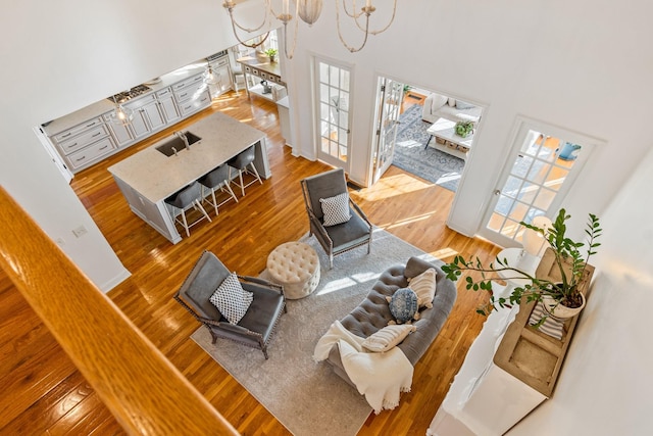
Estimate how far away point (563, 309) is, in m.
2.16
